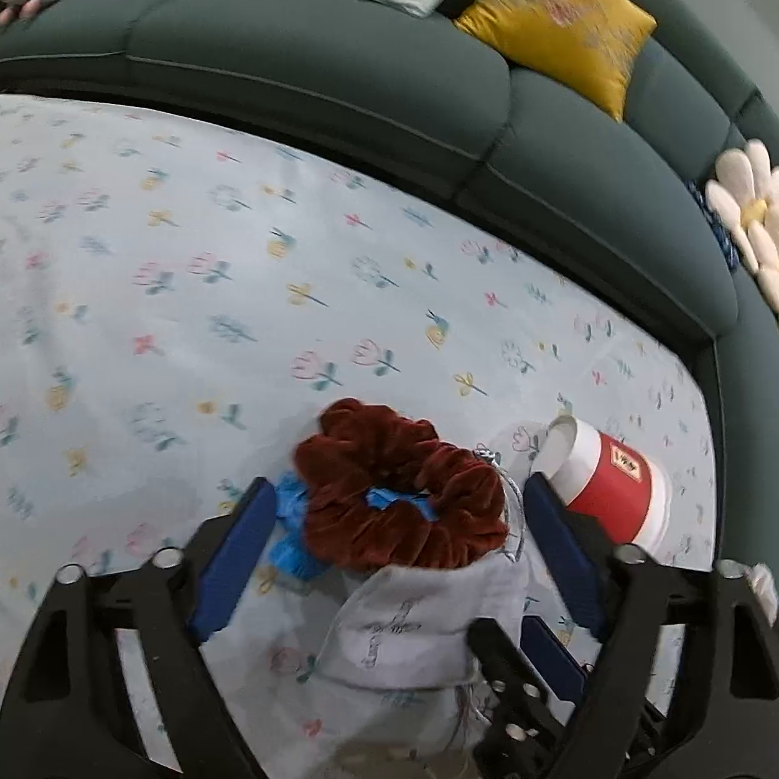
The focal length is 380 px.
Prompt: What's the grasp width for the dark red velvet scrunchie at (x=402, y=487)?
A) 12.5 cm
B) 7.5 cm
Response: B

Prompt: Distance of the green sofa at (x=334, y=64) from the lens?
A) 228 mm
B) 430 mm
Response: B

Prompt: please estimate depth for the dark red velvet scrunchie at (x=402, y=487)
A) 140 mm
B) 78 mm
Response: A

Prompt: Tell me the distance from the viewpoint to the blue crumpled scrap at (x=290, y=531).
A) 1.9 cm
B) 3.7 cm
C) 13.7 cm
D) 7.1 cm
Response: C

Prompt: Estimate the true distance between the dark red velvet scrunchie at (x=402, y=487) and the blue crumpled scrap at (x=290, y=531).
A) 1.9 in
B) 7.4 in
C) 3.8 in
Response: A

